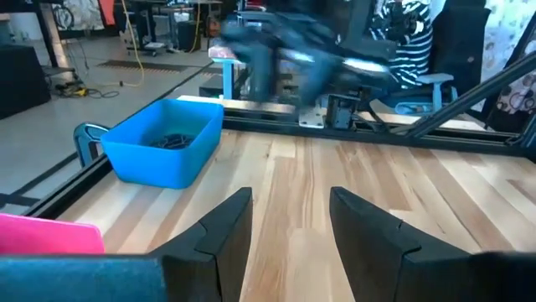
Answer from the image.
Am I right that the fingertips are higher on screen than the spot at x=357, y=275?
Yep.

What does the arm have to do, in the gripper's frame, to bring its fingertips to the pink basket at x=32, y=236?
21.4 cm to the left / 9.0 cm down / 9.5 cm forward.

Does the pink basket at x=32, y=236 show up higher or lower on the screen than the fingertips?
Lower.

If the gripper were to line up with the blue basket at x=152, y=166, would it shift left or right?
Left.

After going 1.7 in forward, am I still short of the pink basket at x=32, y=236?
Yep.

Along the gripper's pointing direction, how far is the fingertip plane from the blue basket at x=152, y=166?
23.5 cm.

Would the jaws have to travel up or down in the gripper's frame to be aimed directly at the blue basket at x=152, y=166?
Down.

